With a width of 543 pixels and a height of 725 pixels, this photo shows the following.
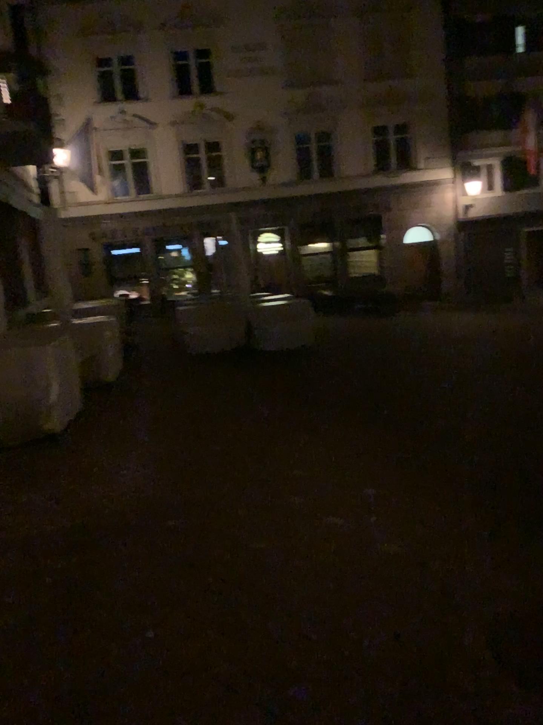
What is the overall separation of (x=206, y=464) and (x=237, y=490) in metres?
0.61

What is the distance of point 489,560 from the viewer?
125 inches

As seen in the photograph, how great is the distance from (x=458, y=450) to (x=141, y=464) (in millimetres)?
2546

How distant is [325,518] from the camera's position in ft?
12.3

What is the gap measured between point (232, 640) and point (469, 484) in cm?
229

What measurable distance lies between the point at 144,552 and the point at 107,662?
92 centimetres

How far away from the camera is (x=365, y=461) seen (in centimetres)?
475

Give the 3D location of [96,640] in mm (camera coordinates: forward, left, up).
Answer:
(2568, 743, -1218)

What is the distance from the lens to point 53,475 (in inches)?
179

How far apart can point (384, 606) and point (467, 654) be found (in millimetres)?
444

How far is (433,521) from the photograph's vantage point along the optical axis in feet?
12.0

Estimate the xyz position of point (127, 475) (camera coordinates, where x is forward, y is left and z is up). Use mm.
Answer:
(4531, 1077, -912)

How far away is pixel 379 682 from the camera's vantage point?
7.45 feet

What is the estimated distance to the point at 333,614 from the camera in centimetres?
271

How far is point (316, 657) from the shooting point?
2.43m

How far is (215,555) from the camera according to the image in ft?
10.8

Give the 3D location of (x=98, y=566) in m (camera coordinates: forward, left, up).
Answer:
(3.19, 0.91, -1.12)
